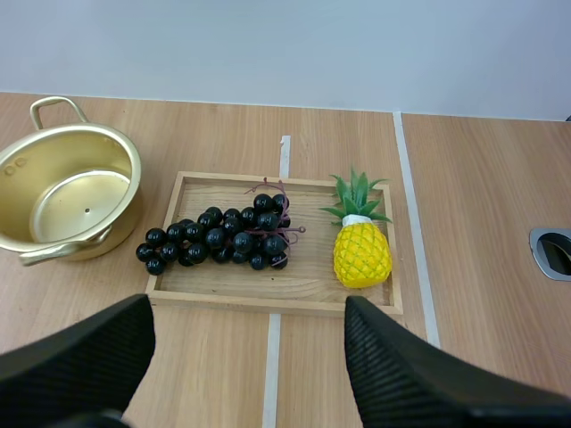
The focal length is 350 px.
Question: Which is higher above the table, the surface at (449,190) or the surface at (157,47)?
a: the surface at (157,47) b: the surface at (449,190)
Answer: a

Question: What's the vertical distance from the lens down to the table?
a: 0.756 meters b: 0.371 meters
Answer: b

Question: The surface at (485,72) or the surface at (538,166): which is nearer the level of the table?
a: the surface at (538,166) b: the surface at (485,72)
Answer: a

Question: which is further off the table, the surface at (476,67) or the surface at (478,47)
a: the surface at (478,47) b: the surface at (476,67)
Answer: a

